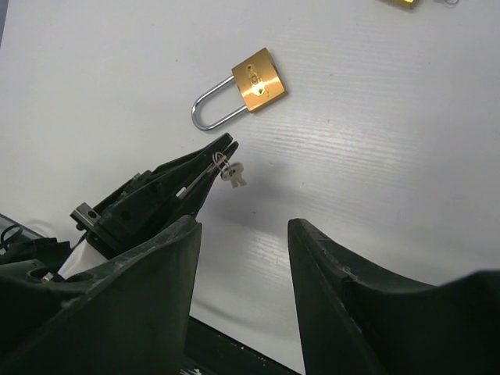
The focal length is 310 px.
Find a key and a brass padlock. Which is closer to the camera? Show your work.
Key: pixel (231, 173), depth ~ 25.1 cm
Brass padlock: pixel (255, 76), depth ~ 32.7 cm
Compare the depths: 25.1 < 32.7
Closer: key
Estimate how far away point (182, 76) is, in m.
0.386
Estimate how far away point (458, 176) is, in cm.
26.2
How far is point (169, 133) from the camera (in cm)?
39.1
